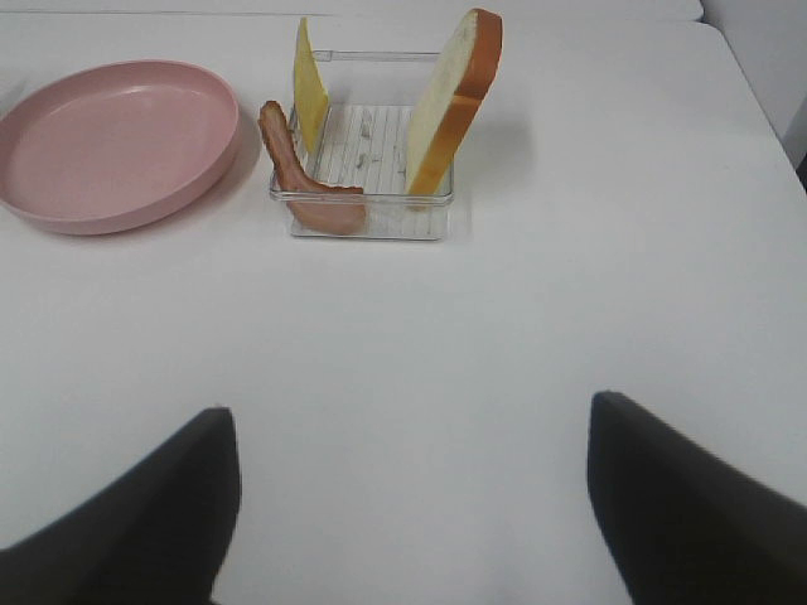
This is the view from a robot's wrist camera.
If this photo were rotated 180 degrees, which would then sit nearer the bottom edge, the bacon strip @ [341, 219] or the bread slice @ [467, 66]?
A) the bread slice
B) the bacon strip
A) the bread slice
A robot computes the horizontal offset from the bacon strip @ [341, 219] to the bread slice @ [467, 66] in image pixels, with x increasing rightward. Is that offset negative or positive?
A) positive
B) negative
A) positive
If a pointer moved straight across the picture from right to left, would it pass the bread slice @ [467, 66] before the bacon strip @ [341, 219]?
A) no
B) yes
B) yes
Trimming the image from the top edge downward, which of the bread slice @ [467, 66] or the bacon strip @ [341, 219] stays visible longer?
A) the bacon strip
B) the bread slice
A) the bacon strip
